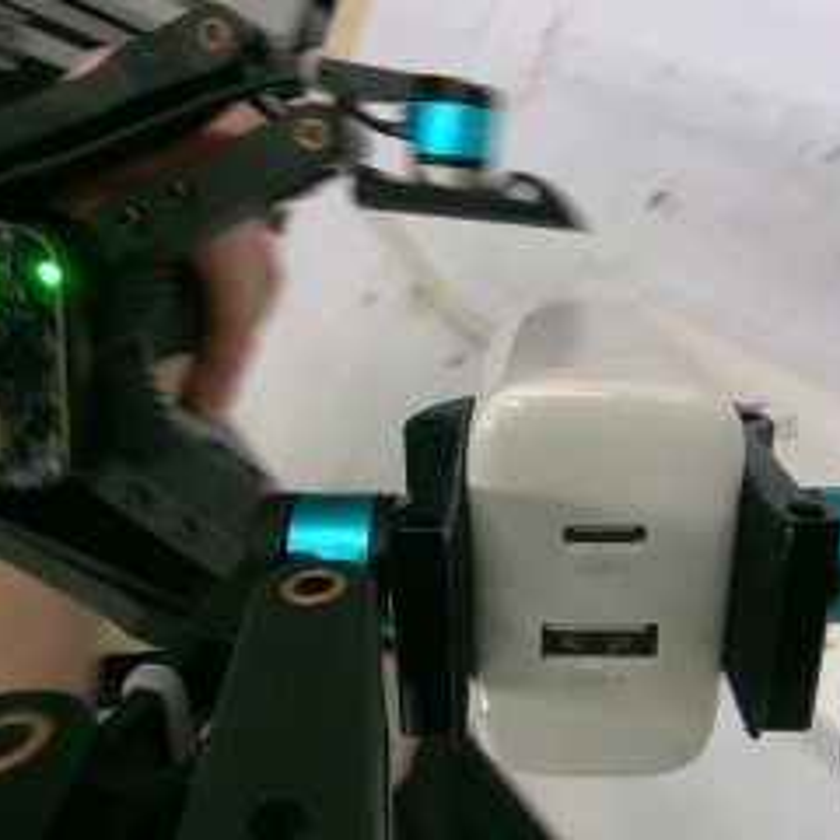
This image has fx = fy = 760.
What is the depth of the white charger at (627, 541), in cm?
8.8
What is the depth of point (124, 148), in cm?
13.9
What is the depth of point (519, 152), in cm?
39.0
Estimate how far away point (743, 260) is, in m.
0.294
